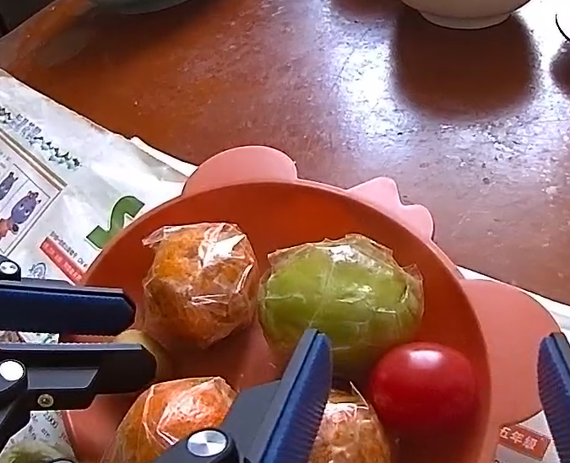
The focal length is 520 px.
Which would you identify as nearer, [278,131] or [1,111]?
[278,131]

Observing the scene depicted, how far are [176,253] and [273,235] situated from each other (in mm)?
40

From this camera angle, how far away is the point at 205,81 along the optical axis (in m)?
0.31

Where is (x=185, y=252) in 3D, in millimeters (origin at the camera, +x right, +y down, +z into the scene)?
(-34, 7, 176)

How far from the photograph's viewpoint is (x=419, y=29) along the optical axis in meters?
0.30

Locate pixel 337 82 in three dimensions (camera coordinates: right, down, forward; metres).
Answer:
(0.027, -0.082, 0.278)

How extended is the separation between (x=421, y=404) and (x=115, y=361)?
93 mm

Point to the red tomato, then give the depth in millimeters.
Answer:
(424, 388), 129 millimeters

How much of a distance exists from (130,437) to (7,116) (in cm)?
30.5

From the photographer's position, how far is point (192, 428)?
13.1cm

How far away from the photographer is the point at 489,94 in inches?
9.61

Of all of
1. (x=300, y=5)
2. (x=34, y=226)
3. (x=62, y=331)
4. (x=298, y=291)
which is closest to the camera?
(x=298, y=291)

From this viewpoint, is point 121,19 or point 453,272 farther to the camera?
point 121,19

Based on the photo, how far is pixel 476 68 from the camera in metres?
0.26

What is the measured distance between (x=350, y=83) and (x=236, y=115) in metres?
0.07

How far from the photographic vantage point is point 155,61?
0.35 meters

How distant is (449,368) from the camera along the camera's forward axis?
5.10 inches

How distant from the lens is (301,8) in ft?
1.13
